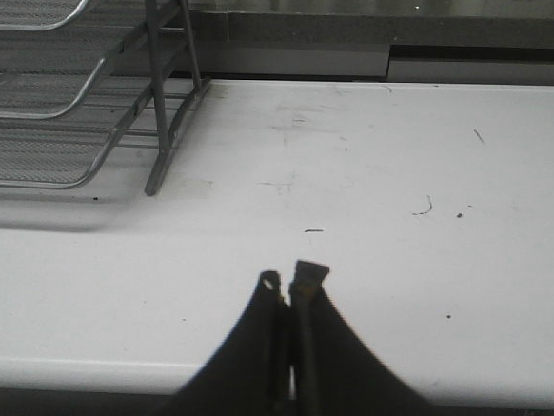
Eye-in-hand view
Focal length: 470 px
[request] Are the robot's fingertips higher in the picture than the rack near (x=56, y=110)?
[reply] No.
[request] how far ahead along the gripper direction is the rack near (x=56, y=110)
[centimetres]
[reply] 23.7 cm.
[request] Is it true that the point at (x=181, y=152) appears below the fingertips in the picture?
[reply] No.
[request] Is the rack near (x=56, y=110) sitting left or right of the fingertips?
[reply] Left.
